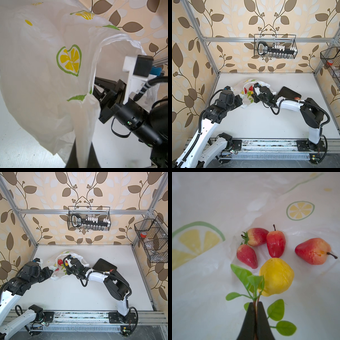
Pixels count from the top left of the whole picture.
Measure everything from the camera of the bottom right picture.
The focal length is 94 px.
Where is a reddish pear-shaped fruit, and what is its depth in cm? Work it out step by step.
Position in the image: (313, 253)
Edges: (310, 239), (320, 264)
Span in the image = sqrt((320 - 310)**2 + (264 - 239)**2) = 27 px
Real span ~ 5.8 cm
Depth = focal length * real span / span in the image = 94 * 5.8 / 27 = 20.2 cm
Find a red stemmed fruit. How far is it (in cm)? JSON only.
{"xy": [276, 243], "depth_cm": 23.9}
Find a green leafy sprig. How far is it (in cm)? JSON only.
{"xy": [249, 279], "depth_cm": 11.1}
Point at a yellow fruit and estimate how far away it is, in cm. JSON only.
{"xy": [277, 276], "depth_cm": 12.4}
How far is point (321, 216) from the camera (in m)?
0.29
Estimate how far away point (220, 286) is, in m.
0.27
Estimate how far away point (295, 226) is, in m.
0.30
